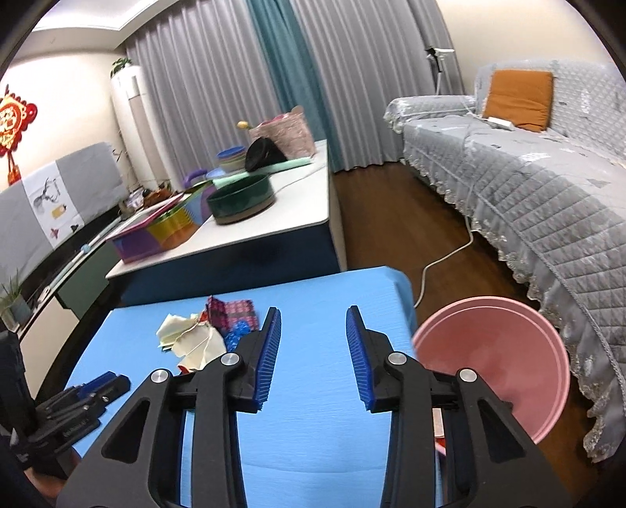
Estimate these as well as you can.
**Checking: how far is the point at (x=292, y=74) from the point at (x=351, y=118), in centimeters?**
65.4 cm.

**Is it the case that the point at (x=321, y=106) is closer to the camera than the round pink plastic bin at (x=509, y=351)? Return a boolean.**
False

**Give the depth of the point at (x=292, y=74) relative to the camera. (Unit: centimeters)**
158.4 cm.

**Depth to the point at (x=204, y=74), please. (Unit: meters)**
1.584 m.

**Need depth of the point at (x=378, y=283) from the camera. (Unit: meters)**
0.354 m.

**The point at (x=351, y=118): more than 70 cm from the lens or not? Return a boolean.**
True

